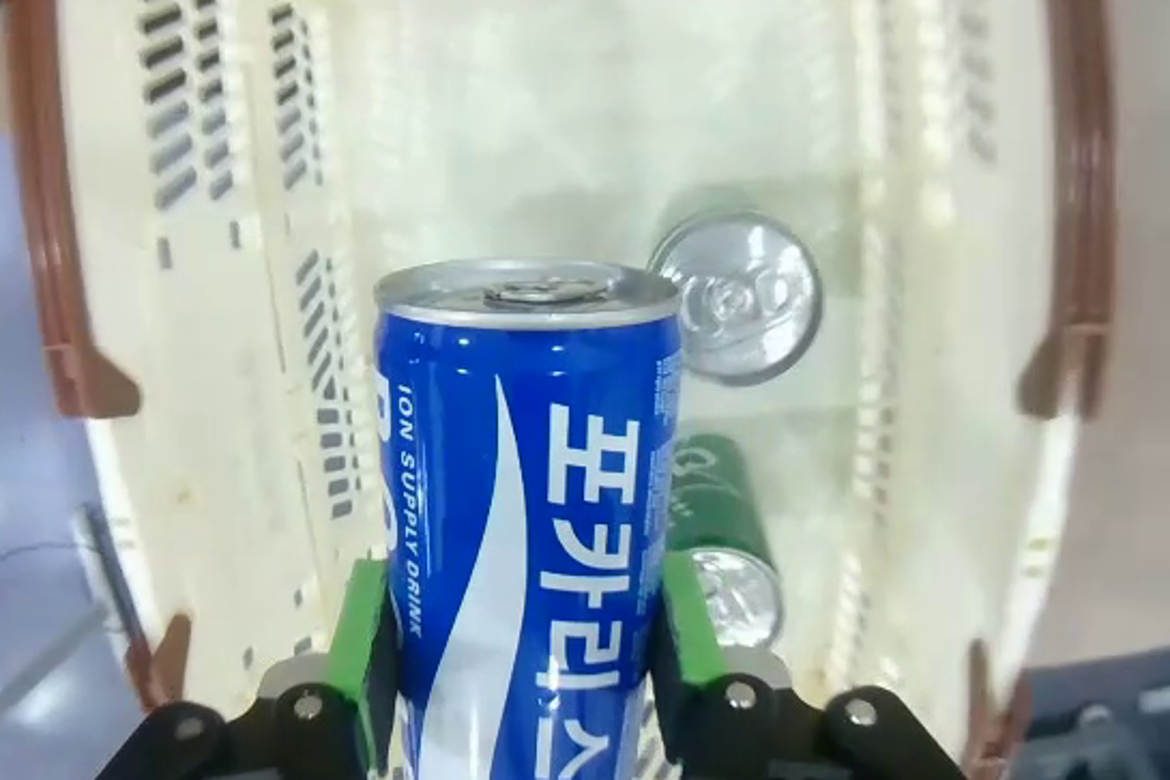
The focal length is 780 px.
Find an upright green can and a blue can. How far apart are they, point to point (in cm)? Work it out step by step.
Upright green can: at (735, 295), depth ≈ 21.1 cm
Blue can: at (527, 617), depth ≈ 11.5 cm
Gap across the image ≈ 9.0 cm
Depth gap = 21.1 − 11.5 = 9.6 cm
Total distance = √(gap across the image² + depth gap²) = √(9.0² + 9.6²) = 13.2 cm
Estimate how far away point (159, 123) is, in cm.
21.5
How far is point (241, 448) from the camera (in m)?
0.264
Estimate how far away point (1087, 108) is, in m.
0.111
